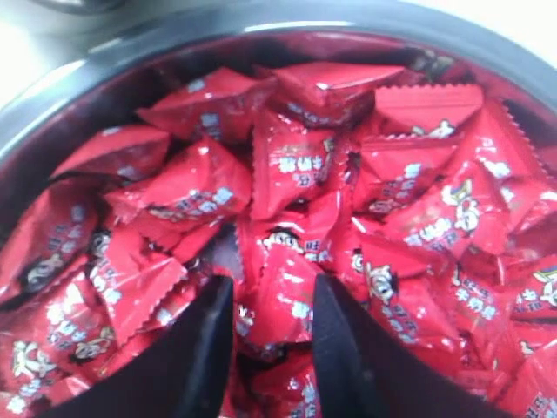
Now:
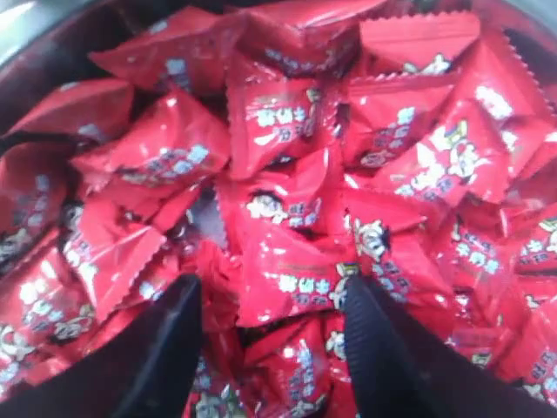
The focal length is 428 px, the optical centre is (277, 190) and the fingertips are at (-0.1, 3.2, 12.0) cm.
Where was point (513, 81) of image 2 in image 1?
[511, 145]
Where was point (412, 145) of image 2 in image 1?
[418, 198]
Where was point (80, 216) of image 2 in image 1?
[107, 244]
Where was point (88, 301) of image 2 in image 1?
[109, 324]
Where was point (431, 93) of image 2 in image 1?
[436, 153]
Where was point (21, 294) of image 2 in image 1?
[48, 314]
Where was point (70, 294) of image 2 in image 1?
[94, 317]
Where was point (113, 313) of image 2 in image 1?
[132, 337]
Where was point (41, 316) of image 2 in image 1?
[65, 336]
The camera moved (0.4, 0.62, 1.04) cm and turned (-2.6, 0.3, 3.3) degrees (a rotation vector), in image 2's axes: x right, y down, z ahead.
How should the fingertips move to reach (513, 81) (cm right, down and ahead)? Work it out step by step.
Match in image 1: (511, 145)
Lens distortion: small
Corrected for the turn = (511, 145) rotated by (2.6, -0.3, -3.3) degrees = (506, 112)
Parallax in y = 112 − 81 = 31 px
Pixels from centre = 112 − 190 = -78 px
Depth = (focal length × move down − pixels from centre × move ahead) / parallax = (428 × 0.62 − (-78) × 1.04) / 31 = (265.36 − (-81.12)) / 31 = 346.48 / 31 = 11.2 cm
Right of the camera = (x − centre x) × depth / focal length = (513 − 277) × 11.2 / 428 = 6.2 cm
Down from the camera = (y − centre y) × depth / focal length = (81 − 190) × 11.2 / 428 = -2.9 cm
Offset = (right, down, depth) − fingertips = (6.2, -2.9, 11.2) − (-0.1, 3.2, 12.0) = (6.3, -6.1, -0.8) cm
Would closing now pinch that exact spot? no
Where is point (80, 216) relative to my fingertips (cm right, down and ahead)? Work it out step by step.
Match in image 1: (107, 244)
Lens distortion: small
Corrected for the turn = (107, 244) rotated by (2.6, -0.3, -3.3) degrees = (108, 234)
Parallax in x = 108 − 80 = 28 px
Pixels from centre = 108 − 277 = -169 px
Depth = (focal length × move right − pixels from centre × move ahead) / parallax = (428 × 0.4 − (-169) × 1.04) / 28 = (171.2 − (-175.76)) / 28 = 346.96 / 28 = 12.4 cm
Right of the camera = (x − centre x) × depth / focal length = (80 − 277) × 12.4 / 428 = -5.7 cm
Down from the camera = (y − centre y) × depth / focal length = (216 − 190) × 12.4 / 428 = 0.8 cm
Offset = (right, down, depth) − fingertips = (-5.7, 0.8, 12.4) − (-0.1, 3.2, 12.0) = (-5.6, -2.4, 0.4) cm
Would closing now pinch that exact spot? no
